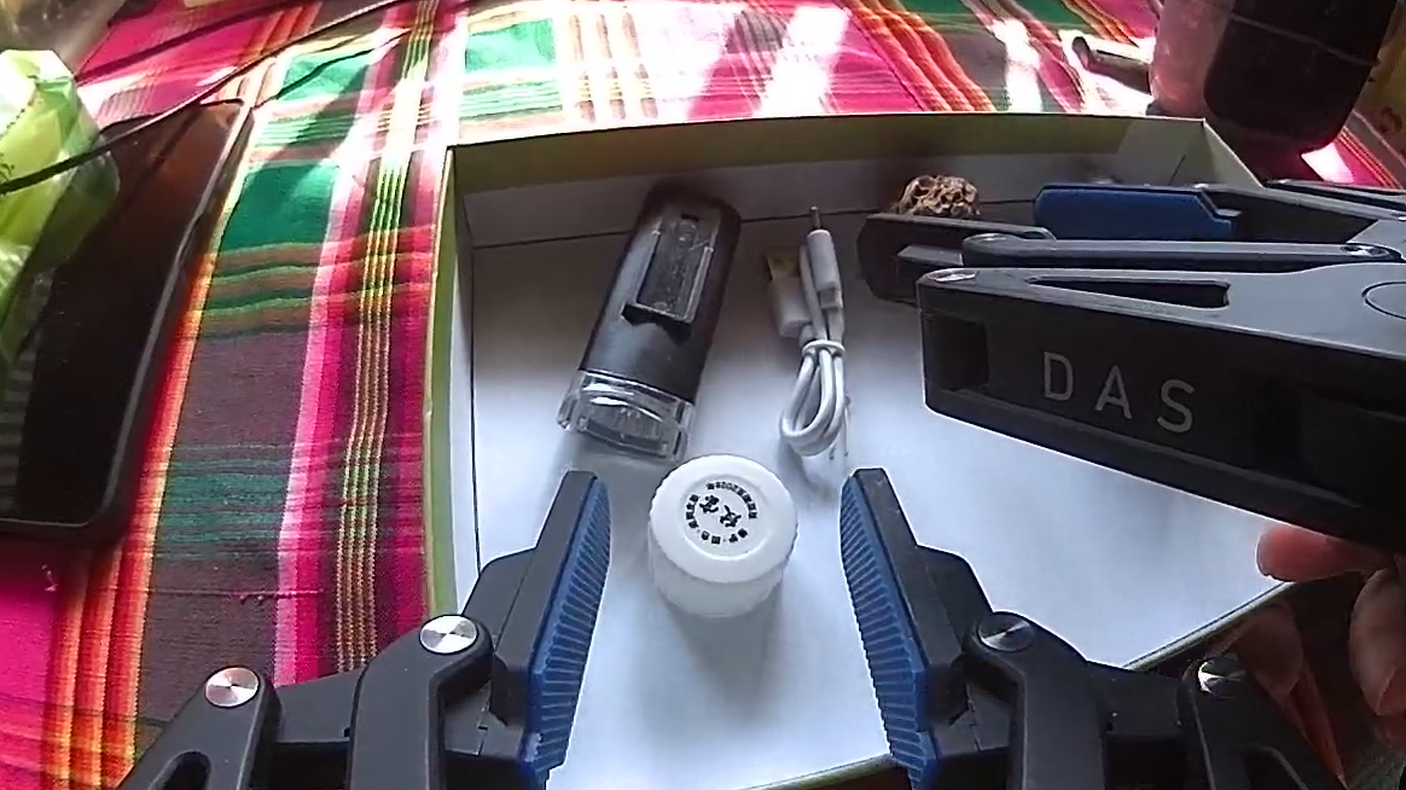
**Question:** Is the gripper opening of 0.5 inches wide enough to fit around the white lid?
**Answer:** No

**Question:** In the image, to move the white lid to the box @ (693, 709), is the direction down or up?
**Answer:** Down

